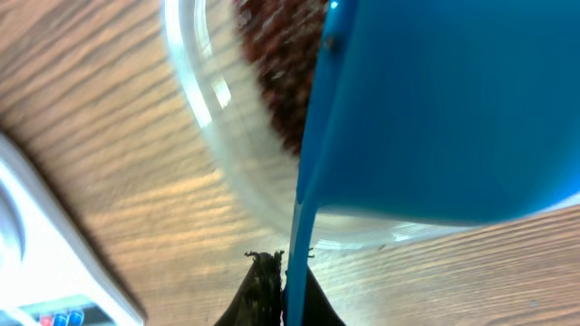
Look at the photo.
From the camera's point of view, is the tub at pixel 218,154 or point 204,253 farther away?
Point 204,253

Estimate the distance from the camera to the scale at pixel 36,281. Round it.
~19 cm

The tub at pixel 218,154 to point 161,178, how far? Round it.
~4 cm

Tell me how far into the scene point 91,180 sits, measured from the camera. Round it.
~19 cm

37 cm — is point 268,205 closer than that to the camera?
Yes

